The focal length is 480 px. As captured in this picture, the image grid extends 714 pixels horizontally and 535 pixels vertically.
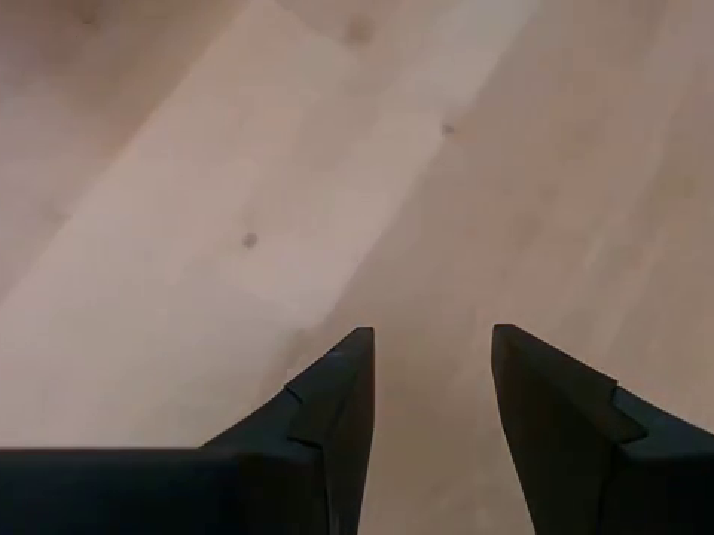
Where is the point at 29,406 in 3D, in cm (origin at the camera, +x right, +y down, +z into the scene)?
(-10.5, 4.5, 16.0)

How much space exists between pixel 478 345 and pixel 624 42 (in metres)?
0.140

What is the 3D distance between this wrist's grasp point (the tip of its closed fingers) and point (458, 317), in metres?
0.065

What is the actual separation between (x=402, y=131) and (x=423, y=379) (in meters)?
0.091

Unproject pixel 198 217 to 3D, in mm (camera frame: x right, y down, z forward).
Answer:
(-55, -17, 172)

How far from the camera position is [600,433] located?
0.059m

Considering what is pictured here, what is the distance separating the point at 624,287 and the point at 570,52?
97mm

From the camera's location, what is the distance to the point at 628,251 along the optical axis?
0.582 ft

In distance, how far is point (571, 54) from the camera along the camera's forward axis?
0.189 meters

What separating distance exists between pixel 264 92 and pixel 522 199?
0.342 feet

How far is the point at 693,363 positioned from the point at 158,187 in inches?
8.11

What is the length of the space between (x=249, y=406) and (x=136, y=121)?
0.108m

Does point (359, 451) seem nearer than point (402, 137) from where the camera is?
Yes

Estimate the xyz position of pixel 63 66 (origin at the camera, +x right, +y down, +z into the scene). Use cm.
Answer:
(-10.4, -7.2, 17.8)

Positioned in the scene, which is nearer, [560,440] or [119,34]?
[560,440]

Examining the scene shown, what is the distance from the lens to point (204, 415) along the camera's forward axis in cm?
16.2

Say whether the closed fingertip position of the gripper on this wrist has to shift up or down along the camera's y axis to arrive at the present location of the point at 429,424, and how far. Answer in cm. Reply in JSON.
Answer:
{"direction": "down", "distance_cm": 3.4}

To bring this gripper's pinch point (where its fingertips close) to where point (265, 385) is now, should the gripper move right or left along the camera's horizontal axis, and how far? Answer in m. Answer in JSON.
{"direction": "left", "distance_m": 0.047}

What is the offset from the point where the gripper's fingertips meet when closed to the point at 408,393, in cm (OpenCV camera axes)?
(0.1, 2.3, 5.7)

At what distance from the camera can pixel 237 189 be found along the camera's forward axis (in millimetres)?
174

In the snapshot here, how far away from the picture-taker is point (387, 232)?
17.4 centimetres

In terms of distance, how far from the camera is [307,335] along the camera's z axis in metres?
0.167

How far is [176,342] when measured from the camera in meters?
0.165

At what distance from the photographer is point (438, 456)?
0.535 feet

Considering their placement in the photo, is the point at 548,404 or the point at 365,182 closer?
the point at 548,404
